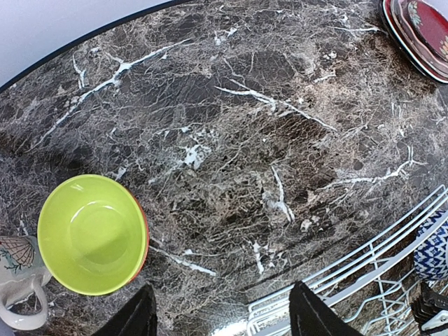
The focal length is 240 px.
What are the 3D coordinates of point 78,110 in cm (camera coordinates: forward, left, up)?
(28.5, 19.2, 8.1)

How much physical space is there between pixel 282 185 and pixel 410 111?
0.895ft

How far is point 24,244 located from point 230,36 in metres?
0.389

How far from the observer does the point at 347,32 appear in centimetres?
32.3

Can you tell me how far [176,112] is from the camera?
0.289 m

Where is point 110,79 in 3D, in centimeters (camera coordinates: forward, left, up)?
(29.3, 14.8, 12.3)

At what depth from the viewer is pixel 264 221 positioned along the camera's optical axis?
0.274 meters

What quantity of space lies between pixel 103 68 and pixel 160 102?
10.8cm

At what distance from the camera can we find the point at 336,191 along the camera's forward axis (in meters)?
0.282

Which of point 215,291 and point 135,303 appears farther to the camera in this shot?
point 215,291

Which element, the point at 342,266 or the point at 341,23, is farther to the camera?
the point at 341,23

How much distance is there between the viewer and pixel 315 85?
30.3 cm

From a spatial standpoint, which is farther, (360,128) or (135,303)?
(360,128)

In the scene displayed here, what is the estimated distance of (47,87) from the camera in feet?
0.947

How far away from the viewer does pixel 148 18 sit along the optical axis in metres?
0.310

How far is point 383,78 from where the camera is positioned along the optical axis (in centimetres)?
31.3

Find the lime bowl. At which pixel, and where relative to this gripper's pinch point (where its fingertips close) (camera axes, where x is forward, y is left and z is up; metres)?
(91, 234), offset (0.133, 0.138, -0.016)
